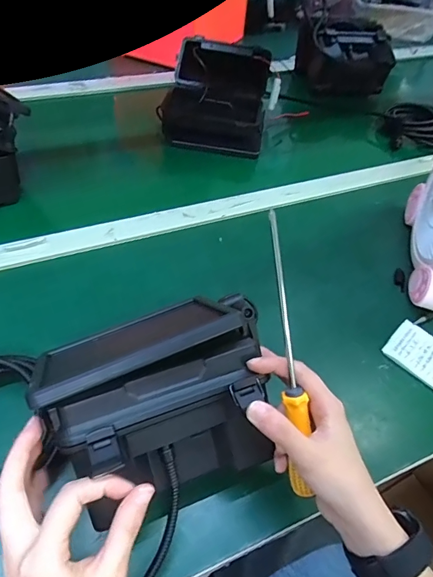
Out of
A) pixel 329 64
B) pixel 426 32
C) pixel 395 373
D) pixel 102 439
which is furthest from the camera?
pixel 426 32

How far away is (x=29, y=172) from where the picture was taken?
2.483ft

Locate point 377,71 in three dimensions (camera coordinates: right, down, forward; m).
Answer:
(0.334, -0.448, 0.850)

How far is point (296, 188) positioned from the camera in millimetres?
675

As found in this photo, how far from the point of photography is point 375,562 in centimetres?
30.1

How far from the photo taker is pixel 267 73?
0.774 m

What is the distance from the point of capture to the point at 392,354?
0.495m

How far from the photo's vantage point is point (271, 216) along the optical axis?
1.008 ft

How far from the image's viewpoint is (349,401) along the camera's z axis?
1.877 ft

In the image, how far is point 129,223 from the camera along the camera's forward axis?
60.2 cm

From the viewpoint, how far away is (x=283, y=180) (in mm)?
1104

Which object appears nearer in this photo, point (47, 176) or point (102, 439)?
point (102, 439)

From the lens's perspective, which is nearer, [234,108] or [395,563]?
[395,563]

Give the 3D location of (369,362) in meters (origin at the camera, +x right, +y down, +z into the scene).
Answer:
(0.194, 0.094, 0.521)

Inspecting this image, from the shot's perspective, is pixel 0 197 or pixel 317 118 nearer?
pixel 0 197

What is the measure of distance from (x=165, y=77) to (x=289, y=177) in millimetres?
396

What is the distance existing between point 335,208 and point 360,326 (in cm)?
21.7

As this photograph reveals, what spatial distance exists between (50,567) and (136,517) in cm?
5.5

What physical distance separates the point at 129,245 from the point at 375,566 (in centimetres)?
43.7

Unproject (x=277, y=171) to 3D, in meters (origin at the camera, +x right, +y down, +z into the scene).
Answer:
(0.162, -0.313, 1.095)

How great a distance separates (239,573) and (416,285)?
40.9cm

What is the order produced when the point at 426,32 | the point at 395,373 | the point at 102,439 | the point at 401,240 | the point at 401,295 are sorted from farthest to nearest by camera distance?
1. the point at 426,32
2. the point at 401,240
3. the point at 401,295
4. the point at 395,373
5. the point at 102,439

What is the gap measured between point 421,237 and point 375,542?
1.328ft
